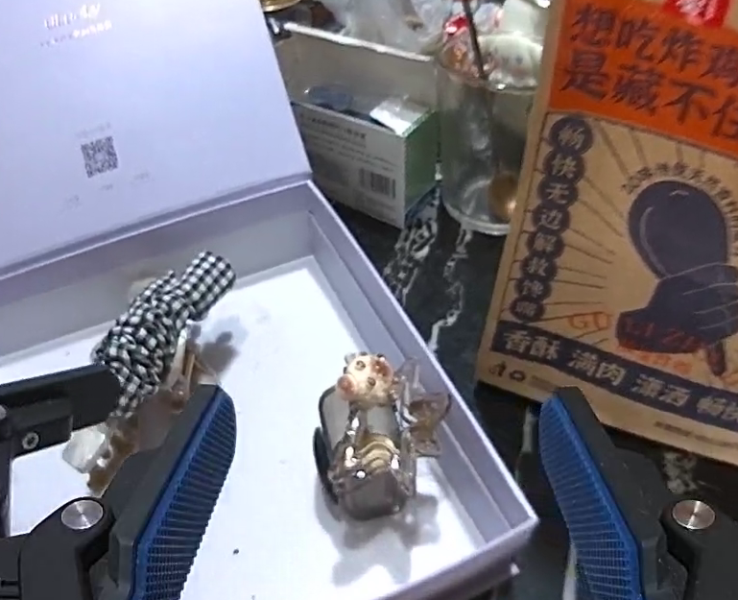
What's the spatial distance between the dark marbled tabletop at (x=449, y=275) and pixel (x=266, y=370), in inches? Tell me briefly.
About 4.9 inches, straight-line.
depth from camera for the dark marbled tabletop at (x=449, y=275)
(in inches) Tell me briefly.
The depth is 13.8 inches.
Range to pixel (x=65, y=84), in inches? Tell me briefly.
I'd say 11.2 inches.
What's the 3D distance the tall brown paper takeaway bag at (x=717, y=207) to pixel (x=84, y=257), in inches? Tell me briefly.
My estimate is 11.7 inches.
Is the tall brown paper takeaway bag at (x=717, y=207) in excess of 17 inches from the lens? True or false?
false
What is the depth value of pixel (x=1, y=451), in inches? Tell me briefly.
I'd estimate 4.4 inches.
